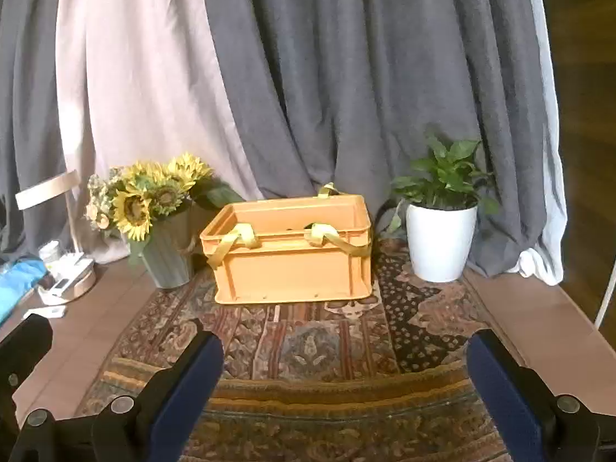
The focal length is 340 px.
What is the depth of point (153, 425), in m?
0.061
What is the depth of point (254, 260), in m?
0.574
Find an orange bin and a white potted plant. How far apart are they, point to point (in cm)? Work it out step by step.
Orange bin: at (298, 248), depth ≈ 55.8 cm
White potted plant: at (445, 195), depth ≈ 61.1 cm
Offset in the image plane ≈ 28.0 cm
Depth offset = 61.1 - 55.8 = 5.3 cm
Distance = sqrt(offset in the image plane^2 + depth offset^2) = sqrt(28.0^2 + 5.3^2) = 28.5 cm
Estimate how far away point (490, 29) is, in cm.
47.2
